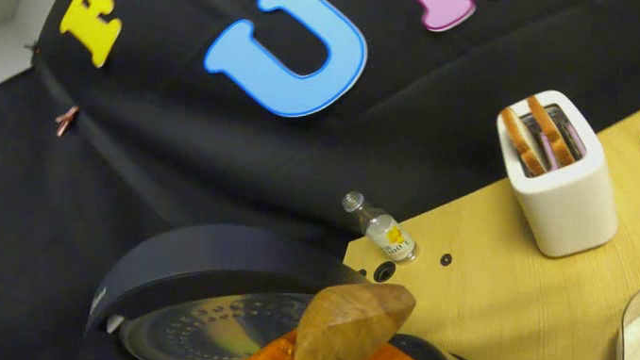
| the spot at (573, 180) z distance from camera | 241 millimetres |
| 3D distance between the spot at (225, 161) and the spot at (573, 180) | 703 millimetres |
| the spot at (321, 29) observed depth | 501 millimetres |
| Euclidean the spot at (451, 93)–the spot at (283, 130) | 374 millimetres |
